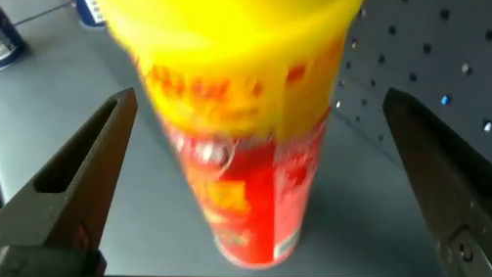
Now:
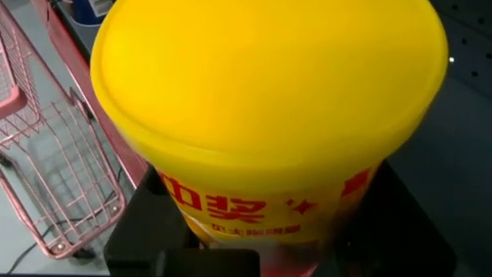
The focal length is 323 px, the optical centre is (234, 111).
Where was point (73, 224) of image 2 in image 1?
hidden
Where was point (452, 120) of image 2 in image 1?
[326, 170]
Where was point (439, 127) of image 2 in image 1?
hidden
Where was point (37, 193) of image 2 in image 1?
hidden
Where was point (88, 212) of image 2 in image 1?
hidden
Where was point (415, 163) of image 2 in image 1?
hidden
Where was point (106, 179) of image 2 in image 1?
hidden
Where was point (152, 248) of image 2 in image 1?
on the gripper
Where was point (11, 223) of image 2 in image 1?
out of view
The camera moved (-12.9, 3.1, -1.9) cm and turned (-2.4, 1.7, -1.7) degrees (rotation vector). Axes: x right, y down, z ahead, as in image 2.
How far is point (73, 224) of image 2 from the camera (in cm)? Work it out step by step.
In image 1: hidden, so can't triangulate
Depth ≈ 112.5 cm
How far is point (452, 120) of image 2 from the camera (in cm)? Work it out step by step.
In image 1: (326, 170)
Lens distortion: small
Without the rotation = (326, 170) rotated by (2.4, -1.7, 1.7) degrees = (314, 158)
Parallax in x = 314 − 452 = -138 px
Pixels from centre = 314 − 234 = 80 px
Depth = (focal length × move right − pixels from centre × move ahead) ÷ parallax = (323 × (-12.9) − 80 × (-1.9)) ÷ (-138) = (-4166.7 − (-152)) ÷ (-138) = -4014.7 ÷ (-138) = 29.1 cm
